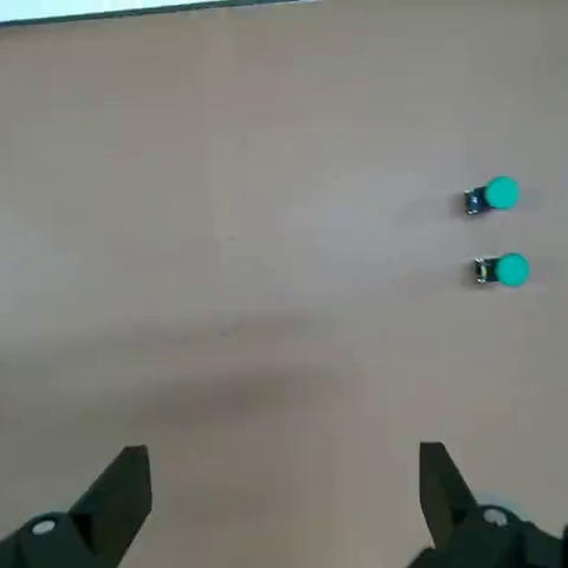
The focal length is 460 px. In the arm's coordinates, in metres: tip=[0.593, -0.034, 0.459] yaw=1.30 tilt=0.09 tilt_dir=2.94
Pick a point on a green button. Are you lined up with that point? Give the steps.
Green button: pixel (514, 269)
Where the gripper would land: (311, 318)
Error right in the image ≈ 0.235 m
Error up in the image ≈ 0.063 m
Image right, in the arm's axes = (cos(yaw), sin(yaw)) = (cos(1.30), sin(1.30)) = (0.267, 0.964)
Image up, in the arm's axes = (-sin(yaw), cos(yaw)) = (-0.964, 0.267)
Move = error right * image right + error up * image up = 0.235 * (0.267, 0.964) + 0.063 * (-0.964, 0.267) = (0.002, 0.243) m
Target = tip + move = (0.593, -0.034) + (0.002, 0.243) = (0.595, 0.209) m
Distance to move = sqrt(0.002^2 + 0.243^2) = 0.243 m
Lined up (within 0.02 m)? 0.243 >= 0.02, so no
